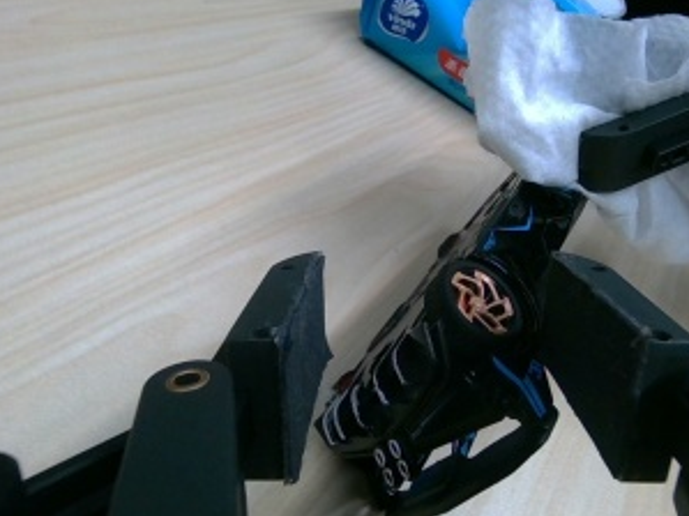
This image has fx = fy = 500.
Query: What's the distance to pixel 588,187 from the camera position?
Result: around 15.2 cm
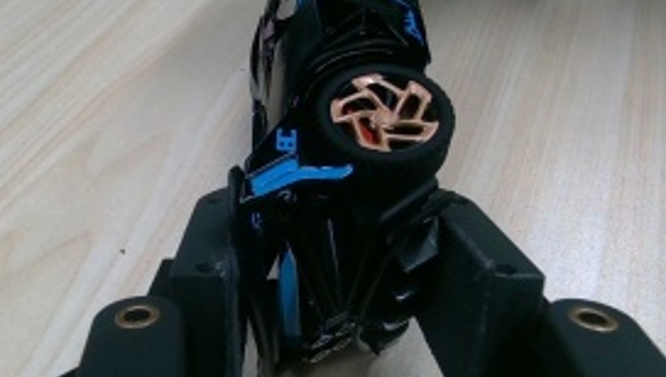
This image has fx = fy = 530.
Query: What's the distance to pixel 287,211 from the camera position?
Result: around 7.8 cm
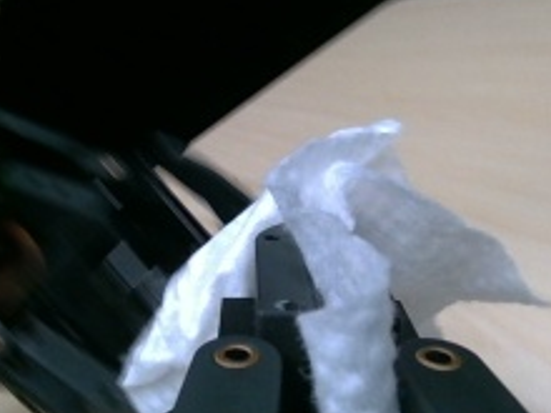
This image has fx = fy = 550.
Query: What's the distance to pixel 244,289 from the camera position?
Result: around 9.7 cm
